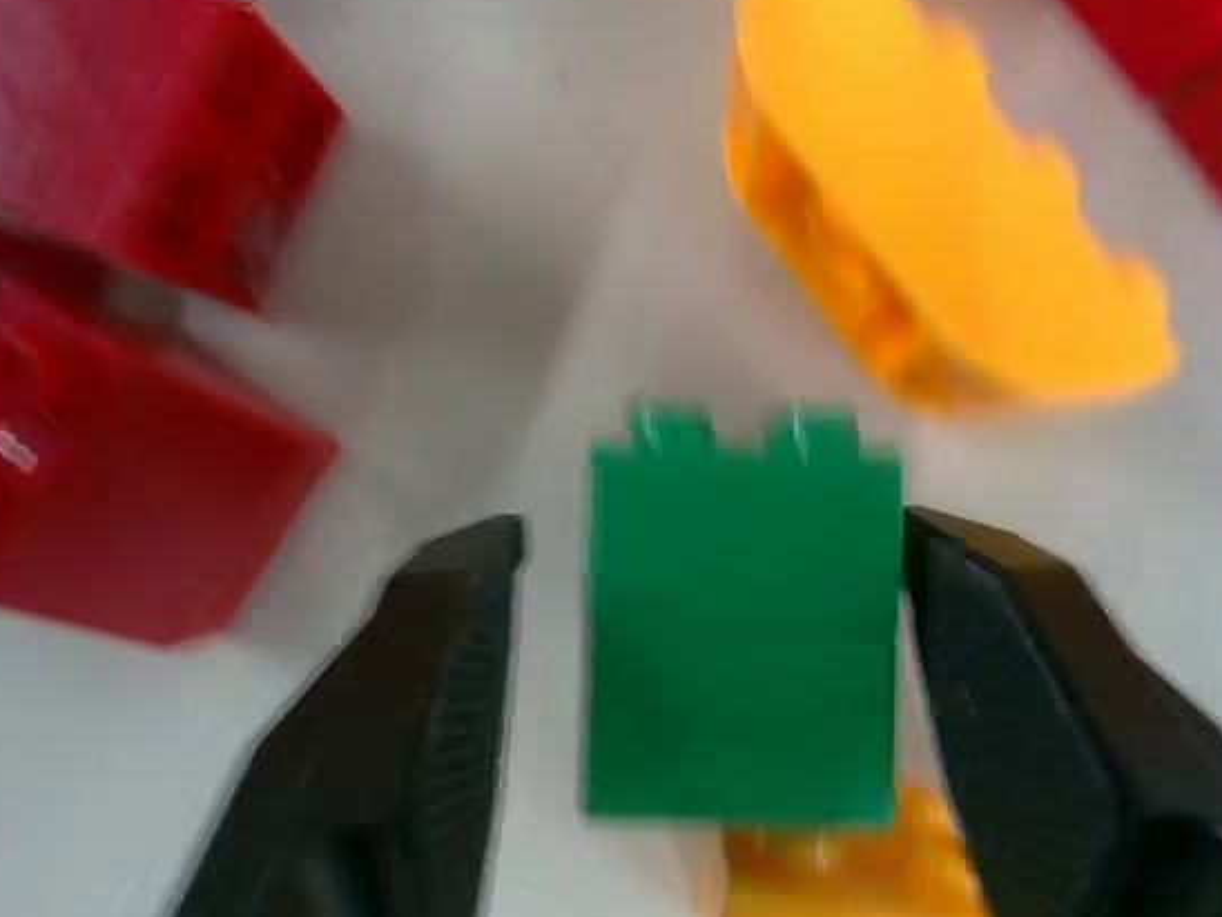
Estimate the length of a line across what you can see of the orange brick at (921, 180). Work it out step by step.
Real size ≈ 3.0 cm
Edges: (793, 273), (1007, 119)
Size in pixels = √((1007 − 793)² + (273 − 119)²) = 264 px
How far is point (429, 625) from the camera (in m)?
0.077
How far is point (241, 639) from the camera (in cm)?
11.5
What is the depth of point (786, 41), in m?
0.087
